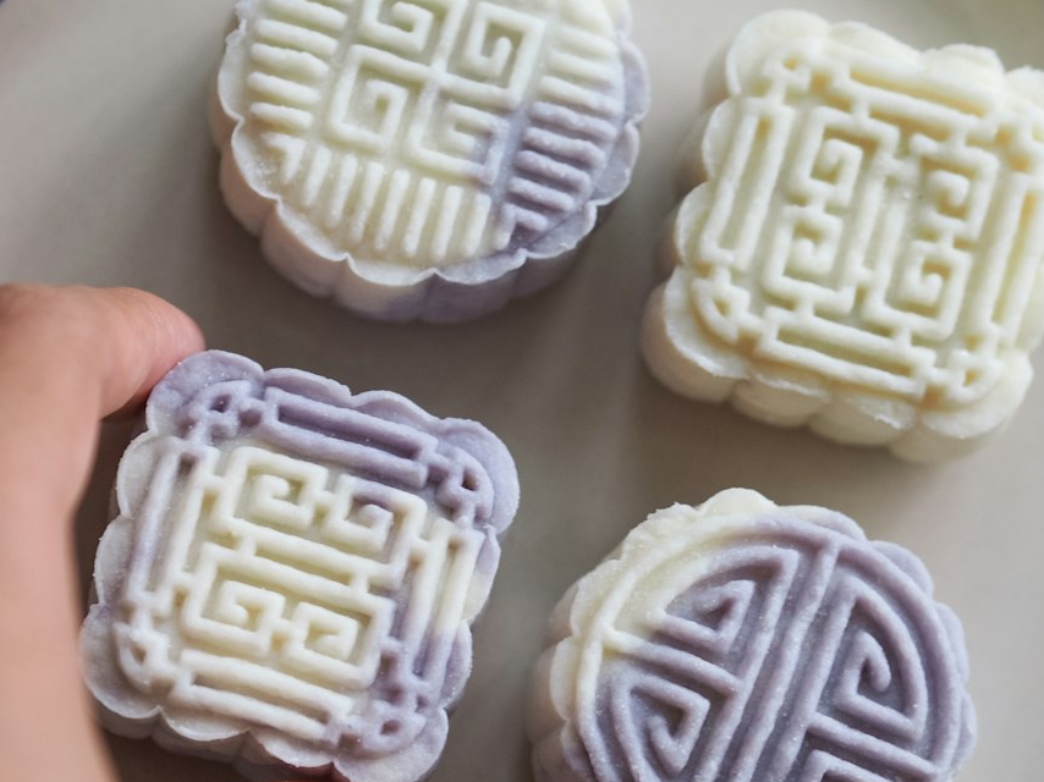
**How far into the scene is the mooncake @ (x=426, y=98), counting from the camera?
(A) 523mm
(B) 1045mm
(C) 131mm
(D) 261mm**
D

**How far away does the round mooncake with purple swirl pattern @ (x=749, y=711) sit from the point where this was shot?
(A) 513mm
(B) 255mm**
B

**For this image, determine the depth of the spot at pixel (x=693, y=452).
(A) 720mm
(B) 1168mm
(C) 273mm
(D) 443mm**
C

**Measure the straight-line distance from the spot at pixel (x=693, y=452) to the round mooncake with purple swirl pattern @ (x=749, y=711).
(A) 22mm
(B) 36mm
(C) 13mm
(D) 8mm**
B

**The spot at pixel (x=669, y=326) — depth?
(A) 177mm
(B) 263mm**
B

